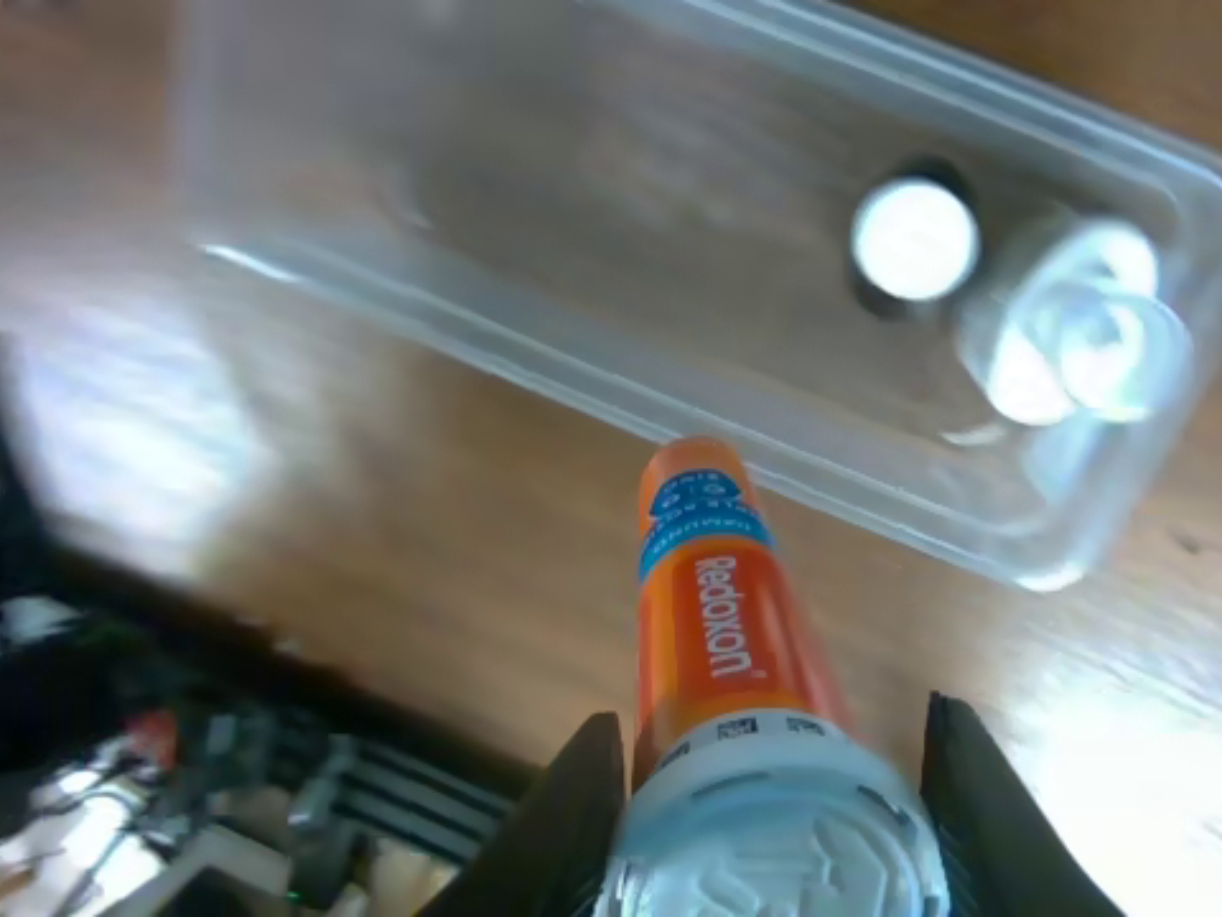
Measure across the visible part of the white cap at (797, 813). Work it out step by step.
Actual size: about 2.8 cm
Opposite edges: (627, 813), (922, 813)
Apparent size = 922 - 627 = 295 px
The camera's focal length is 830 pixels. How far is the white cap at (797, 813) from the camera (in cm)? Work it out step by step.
Distance from the camera = focal length * actual size / apparent size = 830 * 2.8 / 295 = 7.9 cm
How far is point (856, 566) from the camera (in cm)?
36.9
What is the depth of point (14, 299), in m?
0.41
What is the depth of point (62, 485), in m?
0.43
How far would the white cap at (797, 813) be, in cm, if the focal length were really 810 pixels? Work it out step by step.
Distance from the camera = focal length * actual size / apparent size = 810 * 2.8 / 295 = 7.7 cm
